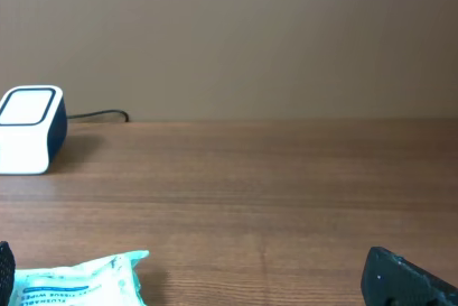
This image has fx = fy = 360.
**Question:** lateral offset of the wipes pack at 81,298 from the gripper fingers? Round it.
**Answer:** 8 cm to the left

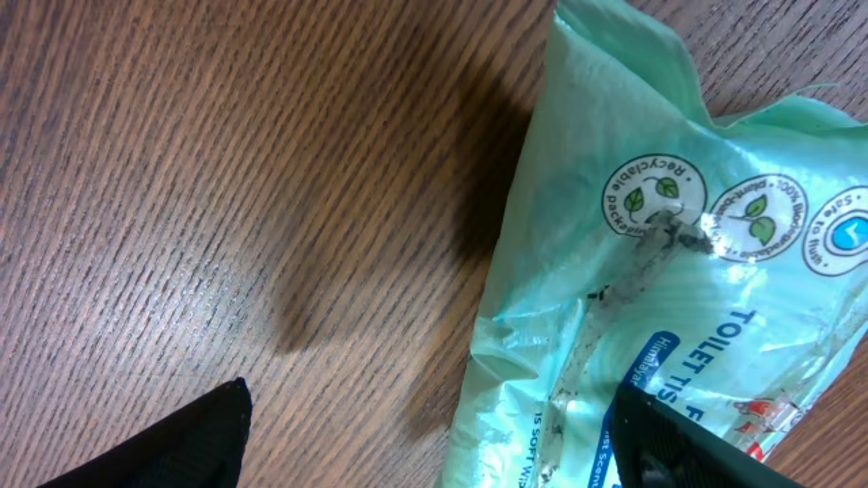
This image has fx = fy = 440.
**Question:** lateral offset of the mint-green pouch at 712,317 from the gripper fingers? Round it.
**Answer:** 6 cm to the right

